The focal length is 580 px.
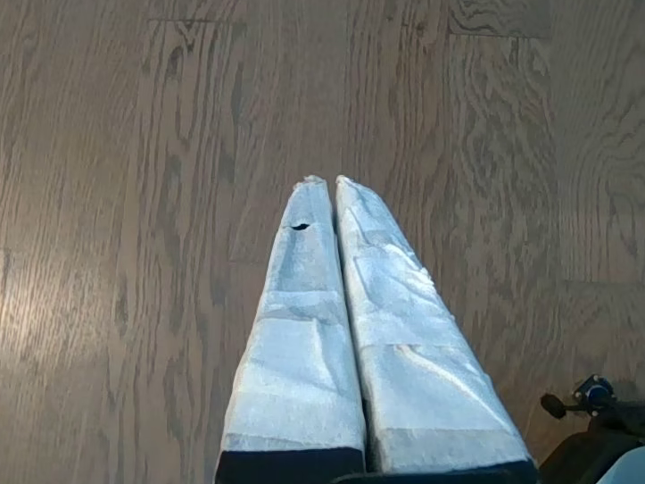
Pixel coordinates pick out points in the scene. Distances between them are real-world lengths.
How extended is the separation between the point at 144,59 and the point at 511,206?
50.4 centimetres

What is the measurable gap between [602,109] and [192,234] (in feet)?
1.776

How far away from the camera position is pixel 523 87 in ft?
2.482

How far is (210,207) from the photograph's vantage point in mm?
705

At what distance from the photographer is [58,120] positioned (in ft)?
2.339

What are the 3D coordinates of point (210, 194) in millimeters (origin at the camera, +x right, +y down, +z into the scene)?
(-141, -59, 708)

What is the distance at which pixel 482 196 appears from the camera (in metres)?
0.728

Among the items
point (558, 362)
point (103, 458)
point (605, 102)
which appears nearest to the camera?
point (103, 458)

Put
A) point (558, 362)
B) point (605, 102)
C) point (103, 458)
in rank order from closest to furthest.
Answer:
1. point (103, 458)
2. point (558, 362)
3. point (605, 102)

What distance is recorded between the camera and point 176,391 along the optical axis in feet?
2.175

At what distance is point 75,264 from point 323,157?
331 millimetres

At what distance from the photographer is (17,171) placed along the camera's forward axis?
2.290 ft

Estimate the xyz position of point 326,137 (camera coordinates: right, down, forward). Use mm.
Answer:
(2, -131, 730)

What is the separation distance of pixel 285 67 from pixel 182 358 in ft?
1.272

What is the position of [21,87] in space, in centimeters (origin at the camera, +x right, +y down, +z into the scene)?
(-39.2, -20.0, 71.8)

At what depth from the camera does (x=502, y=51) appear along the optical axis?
765 mm

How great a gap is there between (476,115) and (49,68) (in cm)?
55.6

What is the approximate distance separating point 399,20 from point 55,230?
1.694 ft

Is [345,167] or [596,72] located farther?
[596,72]

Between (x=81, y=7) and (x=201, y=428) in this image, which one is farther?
(x=81, y=7)

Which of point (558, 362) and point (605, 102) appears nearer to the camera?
point (558, 362)

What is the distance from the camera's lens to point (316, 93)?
740mm

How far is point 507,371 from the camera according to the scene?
2.268 feet
